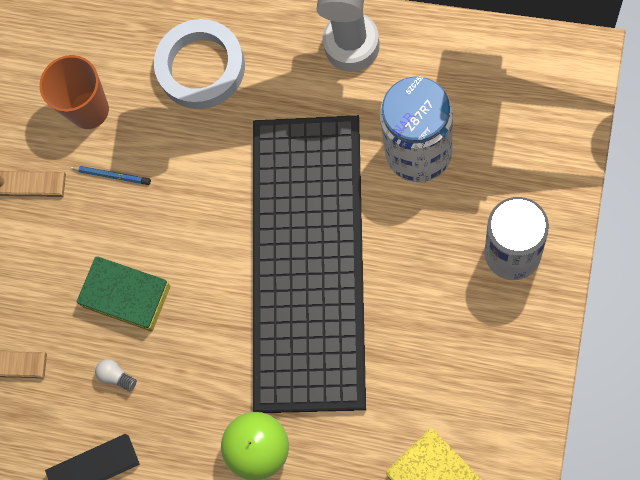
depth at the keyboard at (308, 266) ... 147 centimetres
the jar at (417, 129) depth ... 137 centimetres
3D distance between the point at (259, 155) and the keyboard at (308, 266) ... 15 centimetres
